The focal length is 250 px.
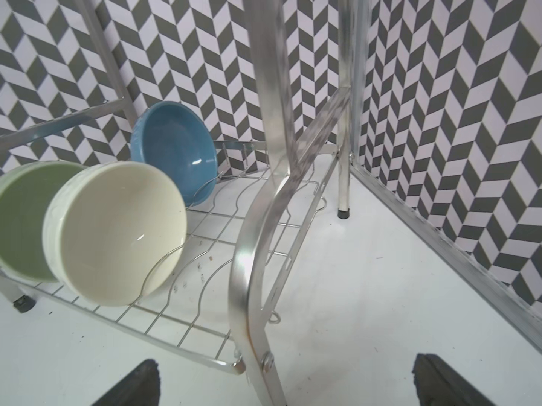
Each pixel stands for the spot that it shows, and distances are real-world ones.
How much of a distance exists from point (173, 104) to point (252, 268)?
277 mm

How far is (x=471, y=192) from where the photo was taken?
0.304m

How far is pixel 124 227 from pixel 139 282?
0.163 feet

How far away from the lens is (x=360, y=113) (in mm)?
475

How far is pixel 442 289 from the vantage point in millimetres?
266

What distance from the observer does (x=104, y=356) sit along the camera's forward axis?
0.214 meters

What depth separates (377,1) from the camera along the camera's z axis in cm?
39.1

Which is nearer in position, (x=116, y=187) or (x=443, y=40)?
(x=116, y=187)

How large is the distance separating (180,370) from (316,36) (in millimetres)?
460

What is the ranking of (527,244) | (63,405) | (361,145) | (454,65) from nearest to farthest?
(63,405) → (527,244) → (454,65) → (361,145)

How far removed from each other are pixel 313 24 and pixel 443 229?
34.0 cm

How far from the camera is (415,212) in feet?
1.217

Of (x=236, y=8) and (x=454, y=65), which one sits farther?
(x=236, y=8)

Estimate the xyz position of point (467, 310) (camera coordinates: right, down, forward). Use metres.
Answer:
(0.188, 0.097, 0.248)

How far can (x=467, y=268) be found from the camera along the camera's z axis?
29.0 centimetres

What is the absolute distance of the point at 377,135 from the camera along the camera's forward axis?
447 mm

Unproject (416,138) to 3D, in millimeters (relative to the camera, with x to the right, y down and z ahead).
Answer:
(199, -82, 366)

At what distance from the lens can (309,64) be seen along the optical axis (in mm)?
437

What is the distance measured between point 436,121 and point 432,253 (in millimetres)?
152

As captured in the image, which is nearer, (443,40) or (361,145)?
(443,40)

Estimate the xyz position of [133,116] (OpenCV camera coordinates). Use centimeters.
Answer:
(-21.2, -12.3, 38.3)

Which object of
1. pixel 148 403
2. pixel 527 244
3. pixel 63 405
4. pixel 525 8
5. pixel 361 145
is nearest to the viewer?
pixel 148 403

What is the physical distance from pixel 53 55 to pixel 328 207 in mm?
421
